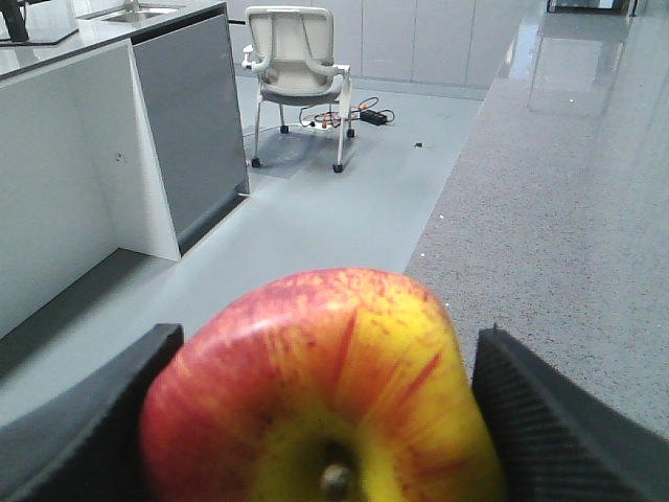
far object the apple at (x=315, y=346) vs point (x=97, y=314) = point (x=97, y=314)
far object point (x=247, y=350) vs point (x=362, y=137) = point (x=362, y=137)
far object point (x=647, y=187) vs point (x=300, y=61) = point (x=300, y=61)
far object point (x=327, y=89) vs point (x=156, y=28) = point (x=327, y=89)
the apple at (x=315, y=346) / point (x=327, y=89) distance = 2.74 meters
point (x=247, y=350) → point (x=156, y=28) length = 2.01 meters
